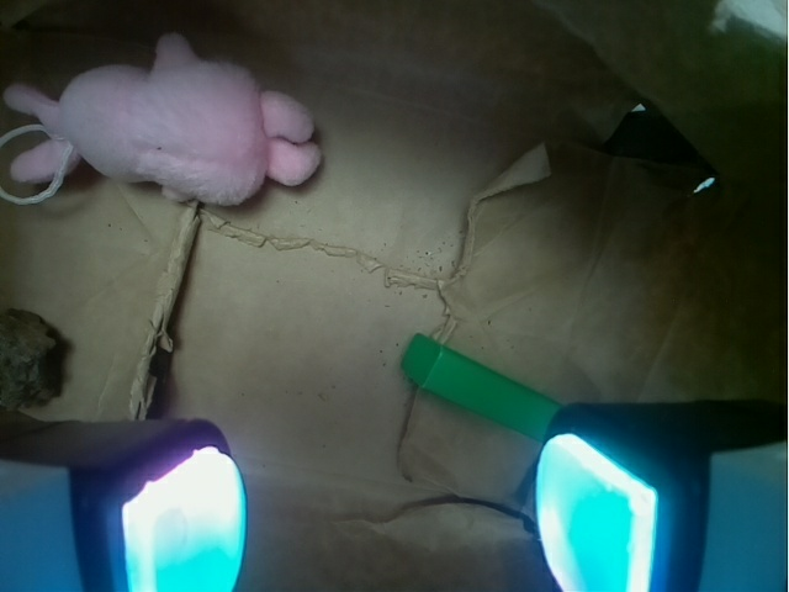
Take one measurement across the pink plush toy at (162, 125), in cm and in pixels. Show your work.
Real size: about 4.8 cm
Endpoints: (156, 183), (173, 35)
Size in pixels = sqrt((173 - 156)^2 + (183 - 35)^2) = 149 px
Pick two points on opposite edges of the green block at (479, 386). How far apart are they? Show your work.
Real size: about 1.6 cm
Endpoints: (468, 409), (489, 367)
Size in pixels = sqrt((489 - 468)^2 + (409 - 367)^2) = 47 px
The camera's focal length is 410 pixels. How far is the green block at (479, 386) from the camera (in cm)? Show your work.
Depth = focal length * real size / size in pixels = 410 * 1.6 / 47 = 14.0 cm
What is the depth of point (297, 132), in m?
0.139
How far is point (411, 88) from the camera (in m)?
0.154
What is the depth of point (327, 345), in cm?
17.1
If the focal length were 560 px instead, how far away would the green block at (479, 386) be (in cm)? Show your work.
Depth = focal length * real size / size in pixels = 560 * 1.6 / 47 = 19.1 cm
